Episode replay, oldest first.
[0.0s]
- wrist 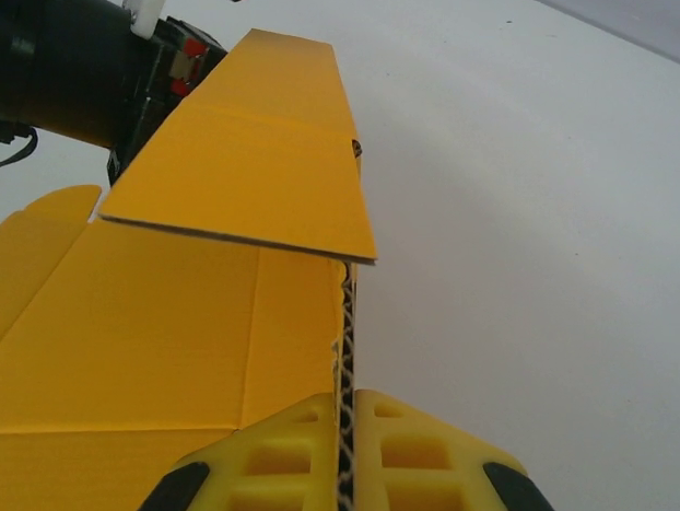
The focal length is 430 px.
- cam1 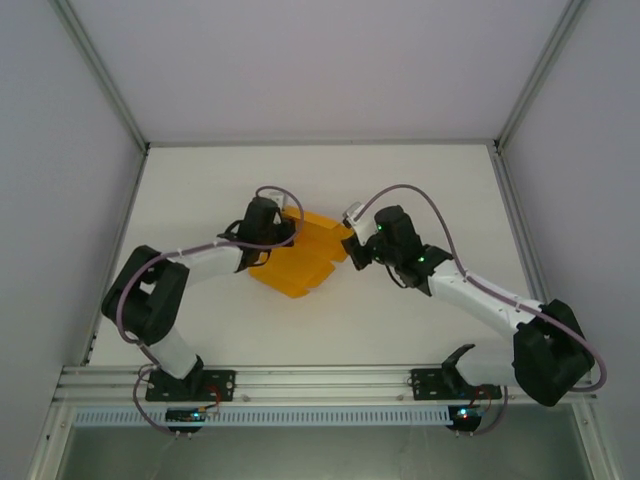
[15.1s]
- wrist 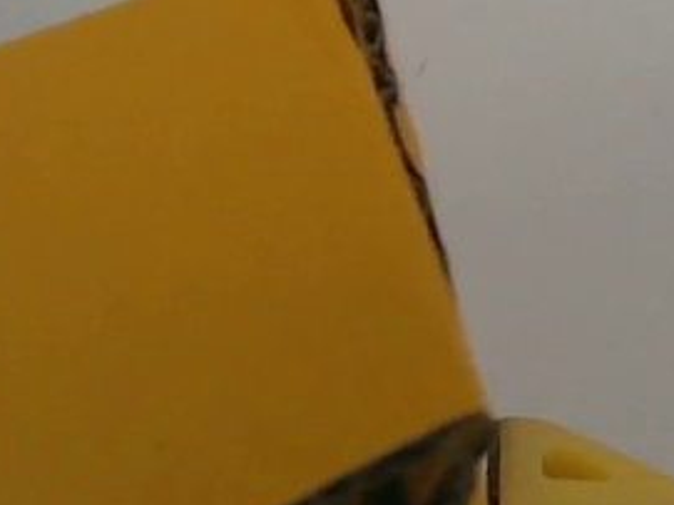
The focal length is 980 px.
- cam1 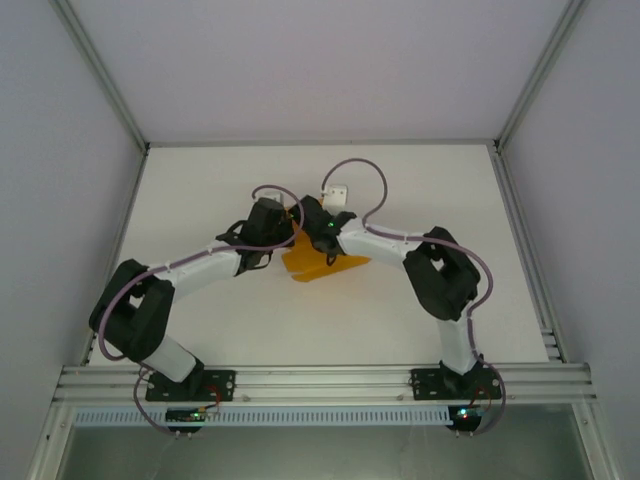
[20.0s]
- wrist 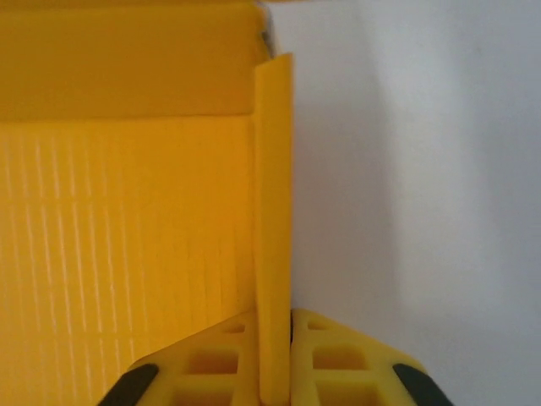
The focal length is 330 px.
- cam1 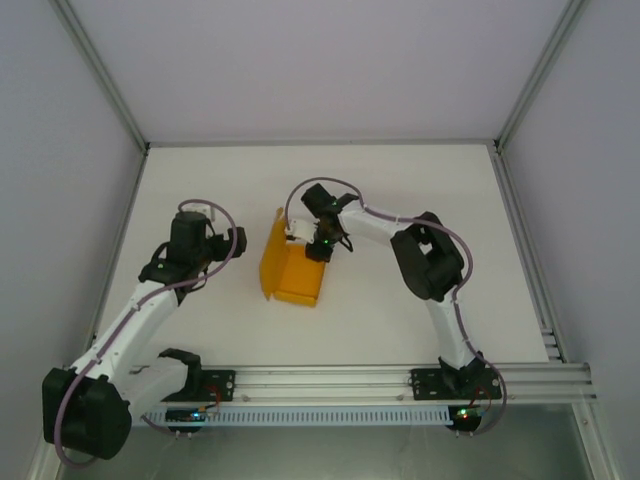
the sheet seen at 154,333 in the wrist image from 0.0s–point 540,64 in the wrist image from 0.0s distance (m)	0.39
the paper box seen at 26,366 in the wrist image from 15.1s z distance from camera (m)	0.05
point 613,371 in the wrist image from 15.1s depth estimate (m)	0.18
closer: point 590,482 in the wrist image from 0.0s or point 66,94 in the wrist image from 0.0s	point 66,94 in the wrist image from 0.0s
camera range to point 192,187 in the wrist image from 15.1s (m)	0.06
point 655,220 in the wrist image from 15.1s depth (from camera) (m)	0.19
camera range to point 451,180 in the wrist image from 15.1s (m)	0.20
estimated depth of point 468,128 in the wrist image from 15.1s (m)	0.20
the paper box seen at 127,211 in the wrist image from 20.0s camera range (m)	0.10
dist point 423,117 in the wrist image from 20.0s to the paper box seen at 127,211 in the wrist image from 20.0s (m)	0.09
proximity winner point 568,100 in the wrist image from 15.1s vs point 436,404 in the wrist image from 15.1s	point 436,404 in the wrist image from 15.1s
